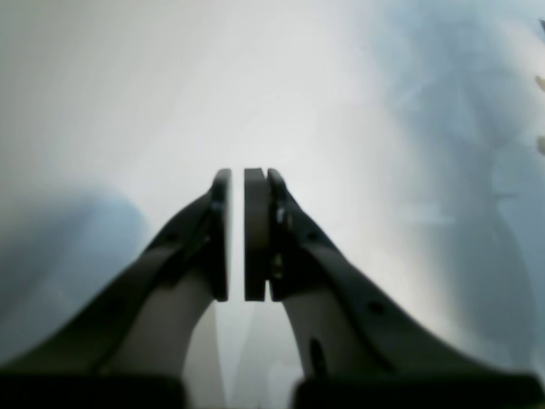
Say the depth of the point at [201, 217]. (Unit: centimeters) -> 8.9
Range to the point at [244, 92]? (Unit: centimeters) -> 21.0
Tell which is farther away: the point at [407, 61] or the point at [356, 225]. -> point at [407, 61]
Which is farther from the spot the photo was taken from, the point at [33, 294] or the point at [151, 59]? -> point at [151, 59]
Depth of the point at [397, 193] from the viewer? (Unit: centimeters) -> 20.7
Roughly how far is the point at [356, 225] from the point at [33, 294] in the actual scene? (Unit: centimeters) -> 18.8
